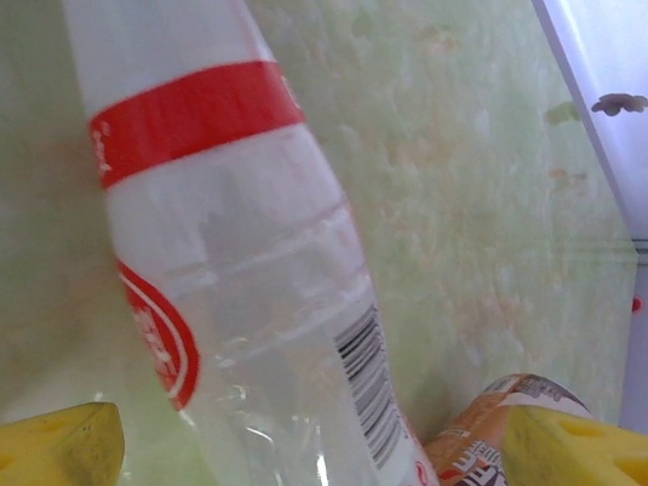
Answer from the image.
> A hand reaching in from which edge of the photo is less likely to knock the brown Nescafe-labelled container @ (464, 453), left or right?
left
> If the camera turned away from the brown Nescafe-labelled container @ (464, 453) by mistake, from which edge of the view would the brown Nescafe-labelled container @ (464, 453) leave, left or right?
right
